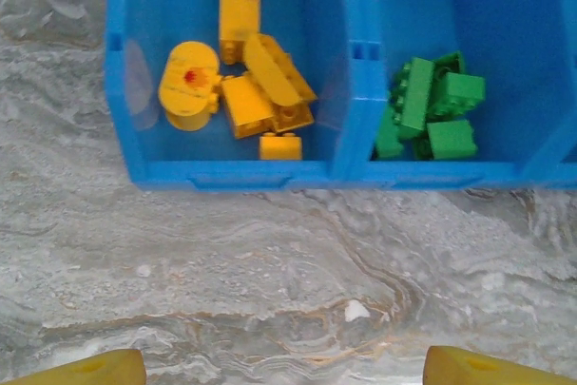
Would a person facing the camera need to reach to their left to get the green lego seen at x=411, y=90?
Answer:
yes
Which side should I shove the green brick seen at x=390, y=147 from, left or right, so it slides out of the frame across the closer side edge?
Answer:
left
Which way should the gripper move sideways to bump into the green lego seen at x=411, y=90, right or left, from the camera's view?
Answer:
right
